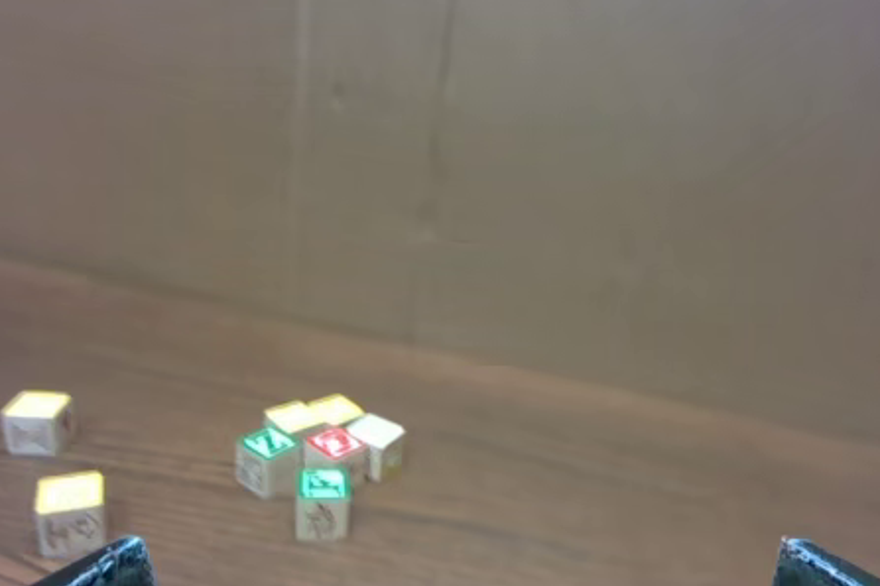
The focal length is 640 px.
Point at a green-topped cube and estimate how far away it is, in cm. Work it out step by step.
Pixel: (270, 451)
Edges: (268, 427), (268, 496)
Apparent size = 496 - 427 = 69 px
Real size ~ 4.5 cm
Distance = focal length * real size / apparent size = 640 * 4.5 / 69 = 41.7 cm
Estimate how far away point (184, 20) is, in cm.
62.1
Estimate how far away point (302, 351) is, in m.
0.629
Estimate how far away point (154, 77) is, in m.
0.647
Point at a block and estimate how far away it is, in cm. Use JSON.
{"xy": [67, 496], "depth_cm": 34.4}
